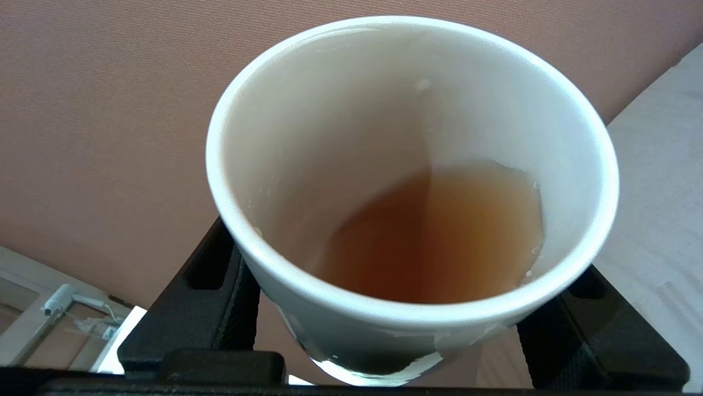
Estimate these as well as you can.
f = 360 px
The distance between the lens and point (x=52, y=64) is 0.238 m.
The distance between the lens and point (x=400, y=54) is 0.095 m.
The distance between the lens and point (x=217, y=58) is 0.243 m.
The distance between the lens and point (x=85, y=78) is 0.243 m.
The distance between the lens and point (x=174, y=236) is 0.309 m.
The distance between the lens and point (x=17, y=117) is 0.253 m.
